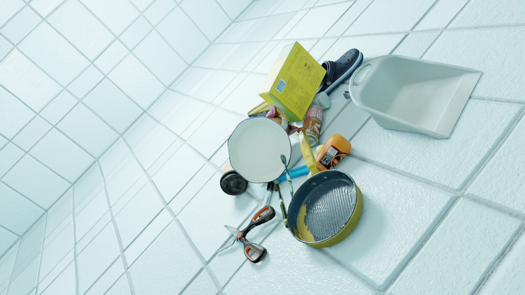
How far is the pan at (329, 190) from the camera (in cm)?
95.3
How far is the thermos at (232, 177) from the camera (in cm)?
126.5
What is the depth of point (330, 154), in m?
0.995
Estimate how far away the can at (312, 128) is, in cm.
118.9
